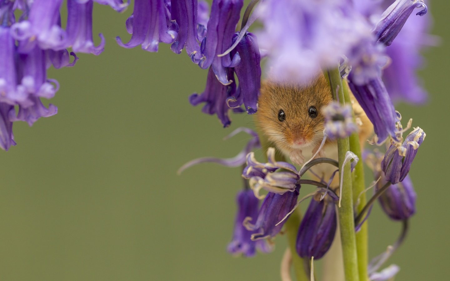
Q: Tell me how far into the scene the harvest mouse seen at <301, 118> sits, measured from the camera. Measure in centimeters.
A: 16.1 cm.
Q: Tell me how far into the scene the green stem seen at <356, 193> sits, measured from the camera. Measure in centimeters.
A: 16.4 cm.
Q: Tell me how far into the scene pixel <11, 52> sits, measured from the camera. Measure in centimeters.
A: 15.6 cm.
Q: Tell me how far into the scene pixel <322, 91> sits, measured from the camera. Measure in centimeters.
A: 15.9 cm.
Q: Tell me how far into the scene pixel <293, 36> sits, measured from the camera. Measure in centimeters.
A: 13.3 cm.
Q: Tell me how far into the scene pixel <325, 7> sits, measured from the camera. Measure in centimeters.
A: 13.4 cm.
